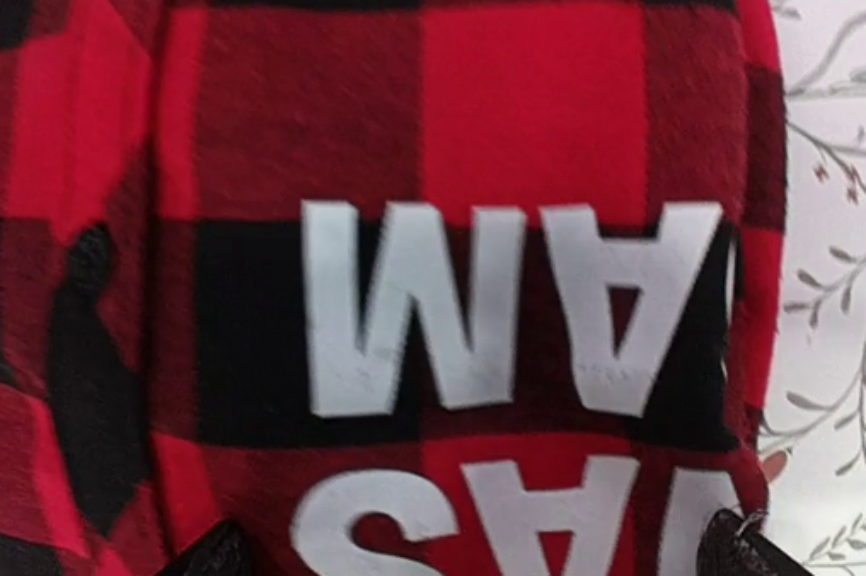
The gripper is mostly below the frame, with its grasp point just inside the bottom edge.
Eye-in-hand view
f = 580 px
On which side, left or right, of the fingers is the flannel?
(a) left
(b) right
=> a
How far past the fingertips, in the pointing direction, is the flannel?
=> 0.029 m
